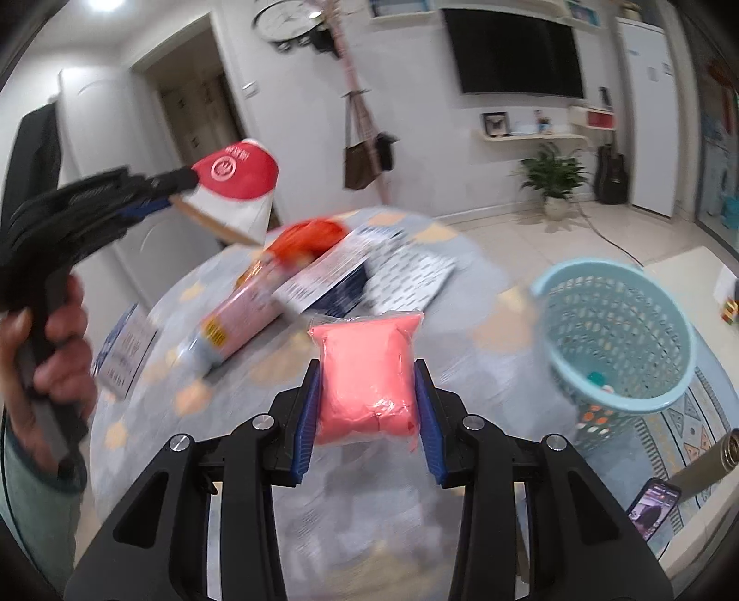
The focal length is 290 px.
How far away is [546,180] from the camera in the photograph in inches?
58.41

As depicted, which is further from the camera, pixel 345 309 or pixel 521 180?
pixel 521 180

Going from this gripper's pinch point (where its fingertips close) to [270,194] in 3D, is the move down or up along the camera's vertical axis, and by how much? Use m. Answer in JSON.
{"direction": "up", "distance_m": 0.116}

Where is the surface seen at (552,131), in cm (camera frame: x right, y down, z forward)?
(130.5, -120.7, 146.2)

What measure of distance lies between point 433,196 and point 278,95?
1209 millimetres

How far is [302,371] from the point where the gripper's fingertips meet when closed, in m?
0.111

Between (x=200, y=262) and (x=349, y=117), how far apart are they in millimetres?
1563

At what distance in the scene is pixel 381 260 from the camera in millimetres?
258

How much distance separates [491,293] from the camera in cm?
23.0

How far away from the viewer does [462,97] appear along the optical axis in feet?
4.532

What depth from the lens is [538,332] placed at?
19.4cm

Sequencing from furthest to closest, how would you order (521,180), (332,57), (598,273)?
(521,180), (332,57), (598,273)

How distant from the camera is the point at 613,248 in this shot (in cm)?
127.1

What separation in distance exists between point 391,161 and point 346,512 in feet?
5.132

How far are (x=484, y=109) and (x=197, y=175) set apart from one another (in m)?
1.901

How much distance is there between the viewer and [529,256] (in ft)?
4.650

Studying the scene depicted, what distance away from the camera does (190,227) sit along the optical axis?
1893 mm

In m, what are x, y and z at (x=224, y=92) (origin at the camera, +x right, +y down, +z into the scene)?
(-1.701, -2.425, 2.324)

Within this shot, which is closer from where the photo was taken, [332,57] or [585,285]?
[585,285]

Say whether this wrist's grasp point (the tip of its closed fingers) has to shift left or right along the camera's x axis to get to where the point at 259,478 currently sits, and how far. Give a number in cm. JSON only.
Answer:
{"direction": "left", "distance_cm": 2.7}

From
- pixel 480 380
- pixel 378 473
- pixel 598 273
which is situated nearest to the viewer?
pixel 378 473

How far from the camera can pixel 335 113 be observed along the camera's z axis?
1.431 meters

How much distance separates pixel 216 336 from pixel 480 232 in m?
1.790

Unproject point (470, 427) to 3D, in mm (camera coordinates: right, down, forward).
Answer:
(28, 36, 72)

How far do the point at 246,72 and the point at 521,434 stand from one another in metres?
1.998

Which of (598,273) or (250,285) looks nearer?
(250,285)

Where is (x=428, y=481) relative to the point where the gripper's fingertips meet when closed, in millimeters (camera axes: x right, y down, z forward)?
(31, 65, 6)
